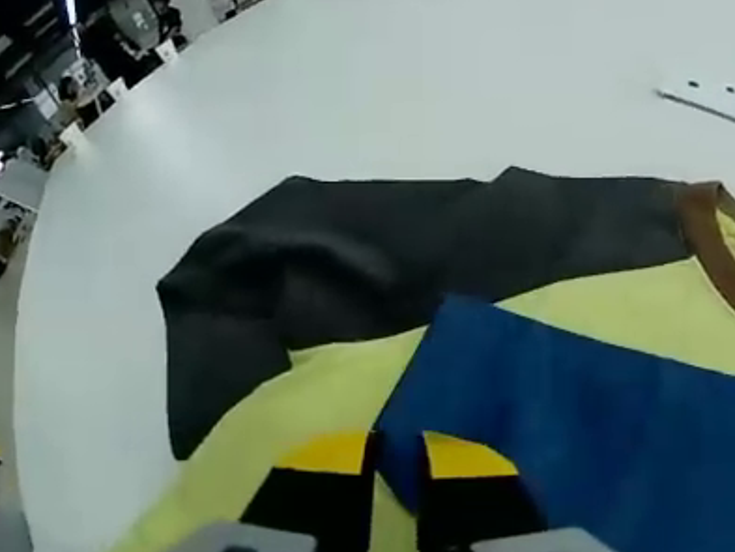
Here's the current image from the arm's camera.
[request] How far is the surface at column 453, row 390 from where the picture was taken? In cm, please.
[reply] 14.3
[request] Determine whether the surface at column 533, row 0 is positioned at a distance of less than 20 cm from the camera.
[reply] No.
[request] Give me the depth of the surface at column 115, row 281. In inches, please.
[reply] 11.9
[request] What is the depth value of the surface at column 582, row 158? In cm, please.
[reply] 19.7
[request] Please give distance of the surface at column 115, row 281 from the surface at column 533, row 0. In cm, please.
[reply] 57.3
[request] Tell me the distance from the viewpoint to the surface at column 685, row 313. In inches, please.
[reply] 4.8
